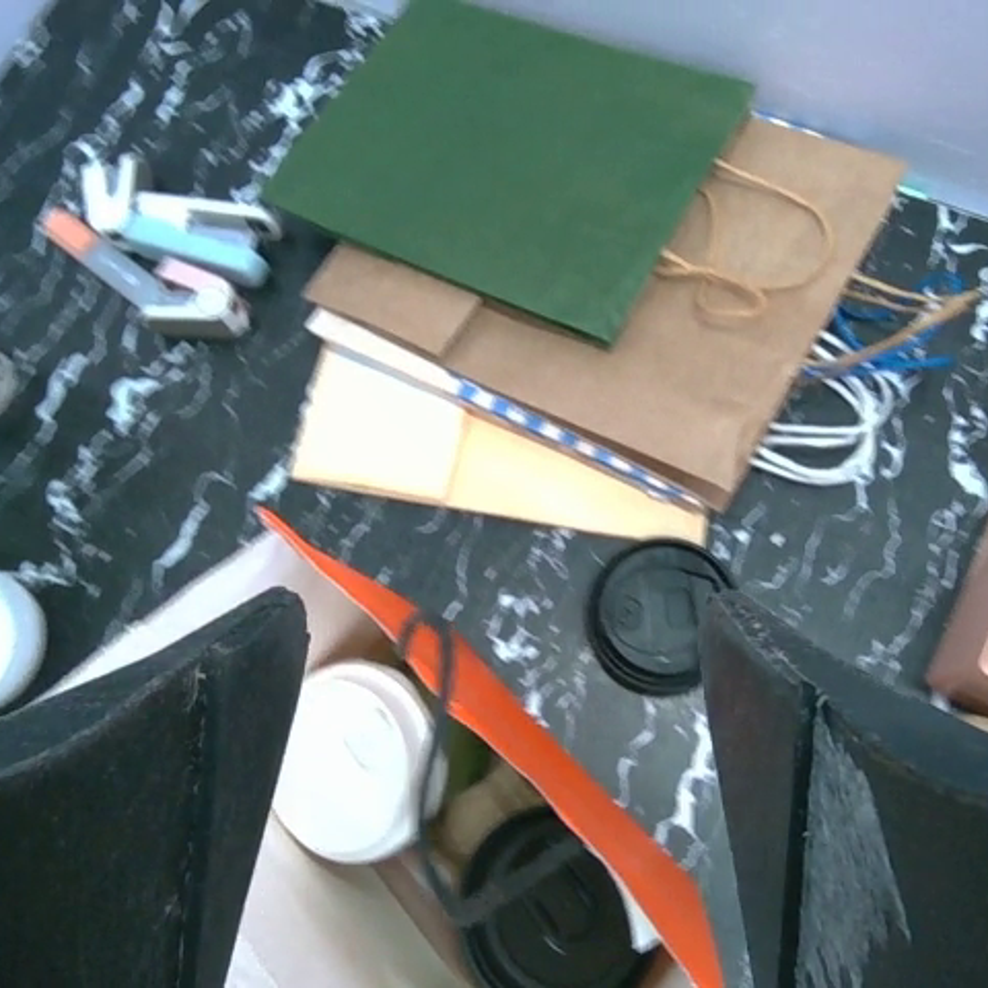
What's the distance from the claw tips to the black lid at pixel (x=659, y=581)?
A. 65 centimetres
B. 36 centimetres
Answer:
B
